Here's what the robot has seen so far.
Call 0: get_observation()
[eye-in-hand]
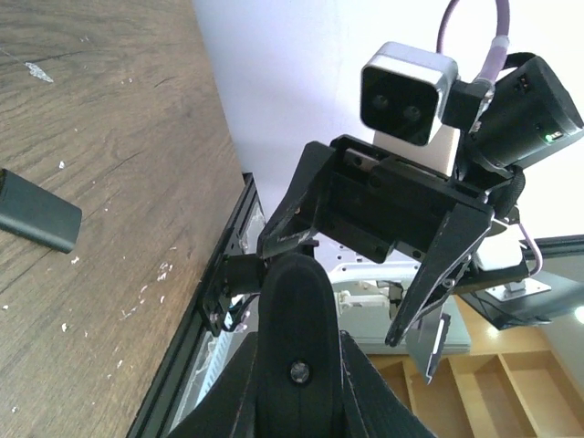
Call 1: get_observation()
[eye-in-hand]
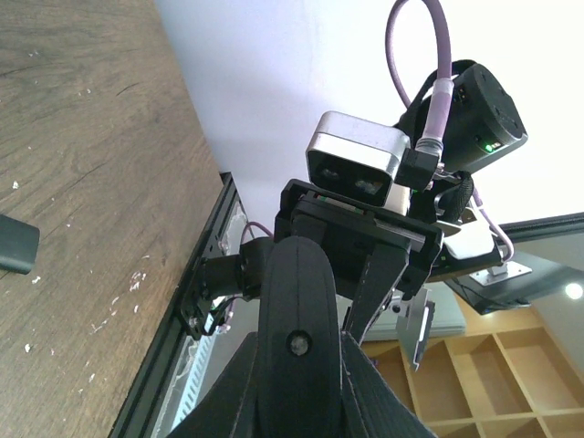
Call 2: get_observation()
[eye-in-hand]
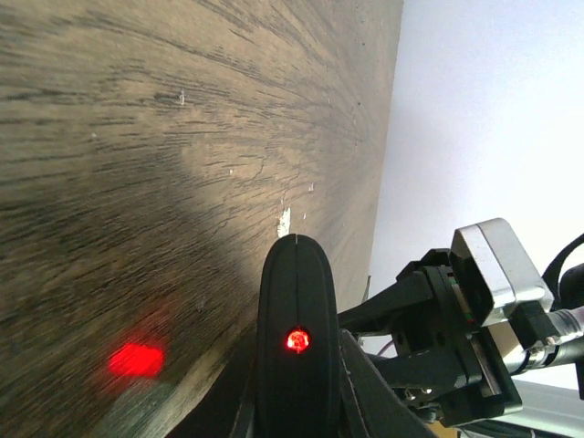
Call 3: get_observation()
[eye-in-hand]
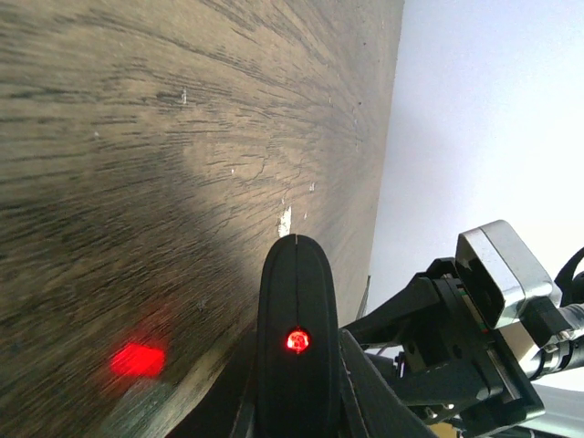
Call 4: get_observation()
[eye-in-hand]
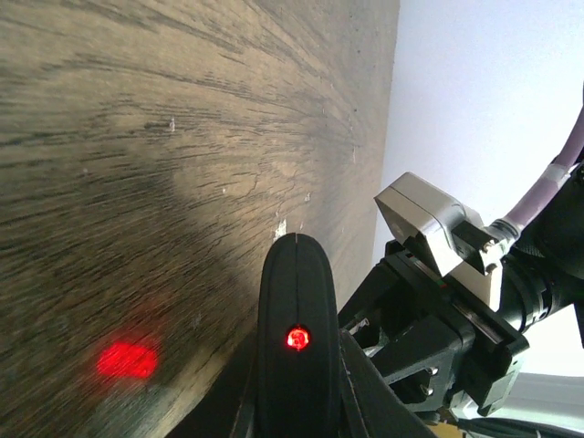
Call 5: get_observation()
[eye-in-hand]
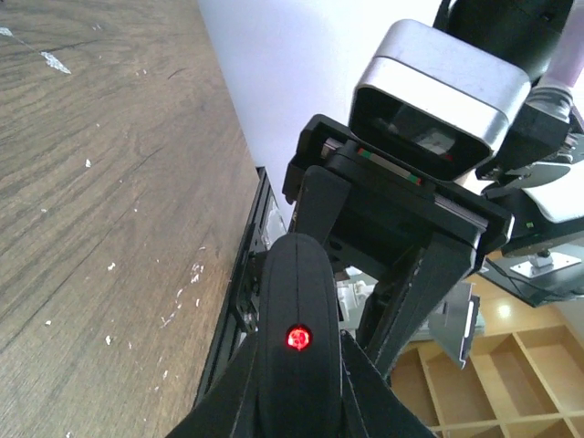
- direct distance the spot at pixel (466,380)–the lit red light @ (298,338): 408.6 cm
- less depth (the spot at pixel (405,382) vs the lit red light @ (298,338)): the lit red light @ (298,338)
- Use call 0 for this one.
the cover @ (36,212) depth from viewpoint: 24.8 cm
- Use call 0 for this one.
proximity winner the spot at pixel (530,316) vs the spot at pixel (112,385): the spot at pixel (112,385)
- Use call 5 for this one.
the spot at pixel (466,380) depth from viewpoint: 346.0 cm
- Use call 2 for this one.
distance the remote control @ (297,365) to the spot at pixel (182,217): 4.1 cm
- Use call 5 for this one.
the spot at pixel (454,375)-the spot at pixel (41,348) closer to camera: the spot at pixel (41,348)
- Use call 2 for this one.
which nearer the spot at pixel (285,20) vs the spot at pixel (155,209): the spot at pixel (155,209)
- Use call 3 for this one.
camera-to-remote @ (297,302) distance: 7.0 cm
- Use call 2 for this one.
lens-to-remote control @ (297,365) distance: 6.2 cm
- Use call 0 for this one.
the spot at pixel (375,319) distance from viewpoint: 364.7 cm
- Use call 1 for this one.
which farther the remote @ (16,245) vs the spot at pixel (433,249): the remote @ (16,245)
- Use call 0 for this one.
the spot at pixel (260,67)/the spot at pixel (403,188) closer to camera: the spot at pixel (403,188)
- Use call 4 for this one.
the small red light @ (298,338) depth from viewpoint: 6.1 cm
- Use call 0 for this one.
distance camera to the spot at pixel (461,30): 62.9 cm
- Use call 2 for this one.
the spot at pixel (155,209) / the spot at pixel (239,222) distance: 4.0 cm
